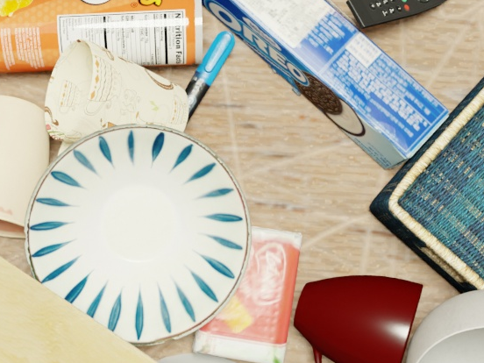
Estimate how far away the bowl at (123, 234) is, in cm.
65.7
